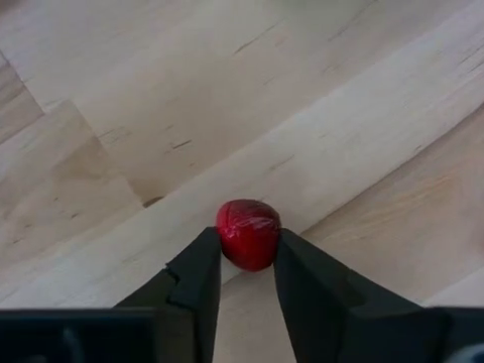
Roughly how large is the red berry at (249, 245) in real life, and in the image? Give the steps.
Actual span ≈ 2.2 cm
Edges: (249, 200), (249, 270)
Apparent span = 270 - 200 = 70 px
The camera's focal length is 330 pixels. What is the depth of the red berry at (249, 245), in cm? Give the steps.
Distance from the camera = focal length · actual span / apparent span = 330 · 2.2 / 70 = 10.4 cm
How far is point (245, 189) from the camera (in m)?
0.11
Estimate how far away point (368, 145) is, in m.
0.11
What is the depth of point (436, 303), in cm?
12.4
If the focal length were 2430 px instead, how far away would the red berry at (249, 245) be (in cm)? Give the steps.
Distance from the camera = focal length · actual span / apparent span = 2430 · 2.2 / 70 = 76.4 cm
